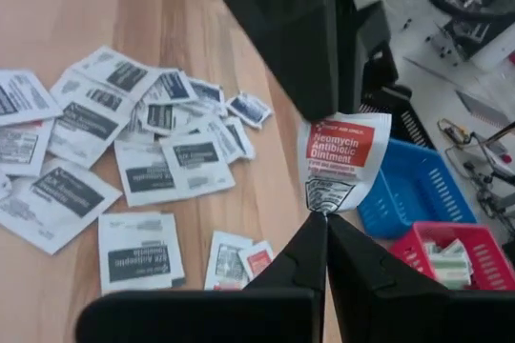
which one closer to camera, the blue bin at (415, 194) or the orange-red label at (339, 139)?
the orange-red label
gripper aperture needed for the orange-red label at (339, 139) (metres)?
0.015 m
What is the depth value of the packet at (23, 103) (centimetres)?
21.7 cm
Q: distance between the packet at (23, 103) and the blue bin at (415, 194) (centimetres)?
42.8 cm
